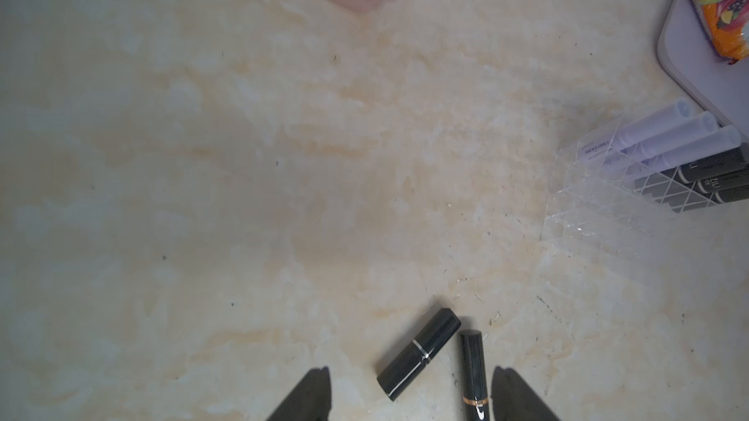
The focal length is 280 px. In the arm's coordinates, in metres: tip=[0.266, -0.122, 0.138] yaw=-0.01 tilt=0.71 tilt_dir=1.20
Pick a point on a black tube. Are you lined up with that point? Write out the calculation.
Black tube: at (474, 395)
Where the gripper would land if lowered vertically: (357, 319)
Error right in the image ≈ 0.090 m
Error up in the image ≈ -0.053 m
Image right, in the arm's axes = (cos(yaw), sin(yaw)) = (cos(-0.01), sin(-0.01)) = (1.000, -0.010)
Image up, in the arm's axes = (-sin(yaw), cos(yaw)) = (0.010, 1.000)
Move = error right × image right + error up × image up = 0.090 × (1.000, -0.010) + (-0.053) × (0.010, 1.000) = (0.089, -0.054) m
Target = tip + move = (0.266, -0.122) + (0.089, -0.054) = (0.355, -0.176) m
Length of the move = √(0.089² + (-0.054)²) = 0.104 m
Lined up (within 0.02 m)? 0.104 ≥ 0.02, so no
